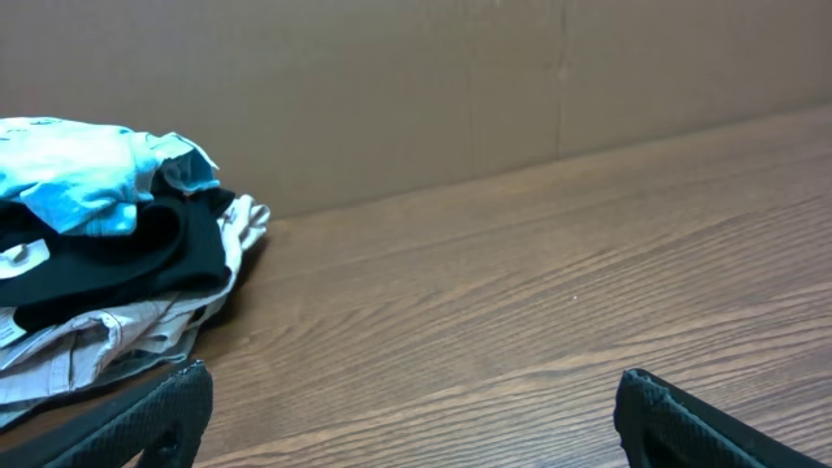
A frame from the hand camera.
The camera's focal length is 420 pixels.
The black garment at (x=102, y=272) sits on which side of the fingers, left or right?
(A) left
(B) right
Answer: (A)
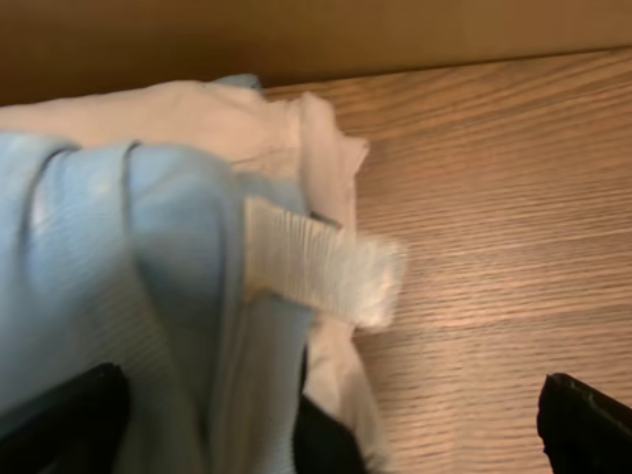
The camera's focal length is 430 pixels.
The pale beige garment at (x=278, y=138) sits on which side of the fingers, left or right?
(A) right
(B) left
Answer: (B)
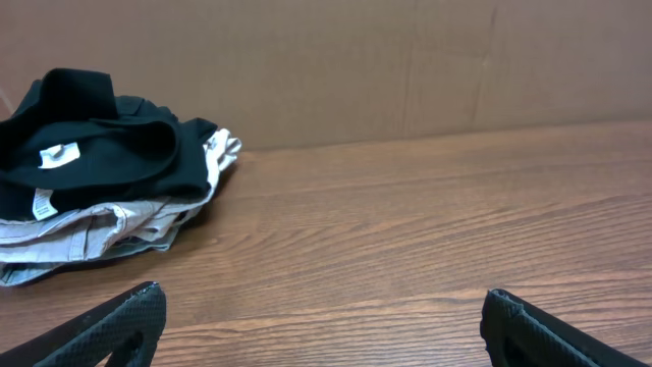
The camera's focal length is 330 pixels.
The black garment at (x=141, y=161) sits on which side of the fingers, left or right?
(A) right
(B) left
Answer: (B)
